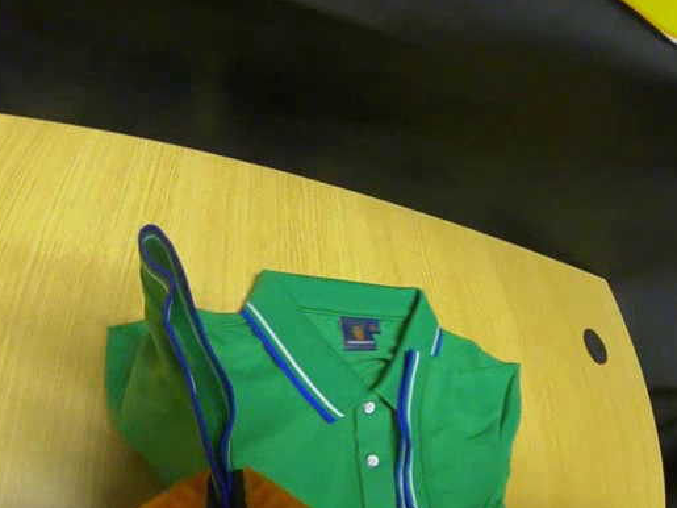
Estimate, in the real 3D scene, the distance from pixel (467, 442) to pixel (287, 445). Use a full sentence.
The vector from pixel (467, 442) to pixel (287, 445) has a length of 0.161 m.
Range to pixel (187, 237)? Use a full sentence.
The depth of pixel (187, 237) is 0.295 m.
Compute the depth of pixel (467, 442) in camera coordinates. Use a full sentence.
Pixel (467, 442) sits 0.295 m from the camera.
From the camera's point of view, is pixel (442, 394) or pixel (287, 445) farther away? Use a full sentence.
When pixel (287, 445) and pixel (442, 394) are compared by camera distance, the farther is pixel (442, 394).
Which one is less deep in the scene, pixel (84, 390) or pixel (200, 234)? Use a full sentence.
Of pixel (84, 390) and pixel (200, 234), the one in front from the camera's view is pixel (84, 390).
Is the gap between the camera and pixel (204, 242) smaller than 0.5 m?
Yes.
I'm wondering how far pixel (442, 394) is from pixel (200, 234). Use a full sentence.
The real-world distance between pixel (200, 234) and pixel (442, 394) is approximately 0.234 m.
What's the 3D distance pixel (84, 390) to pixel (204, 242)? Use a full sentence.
In the real scene, pixel (84, 390) and pixel (204, 242) are separated by 0.153 m, point to point.
